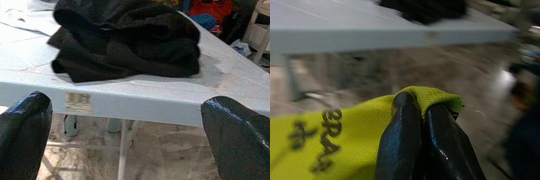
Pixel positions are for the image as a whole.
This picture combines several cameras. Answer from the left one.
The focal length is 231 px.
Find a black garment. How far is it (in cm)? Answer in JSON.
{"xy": [126, 40], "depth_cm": 36.2}
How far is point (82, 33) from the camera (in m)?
0.367
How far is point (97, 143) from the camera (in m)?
1.275
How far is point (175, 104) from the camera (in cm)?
31.6
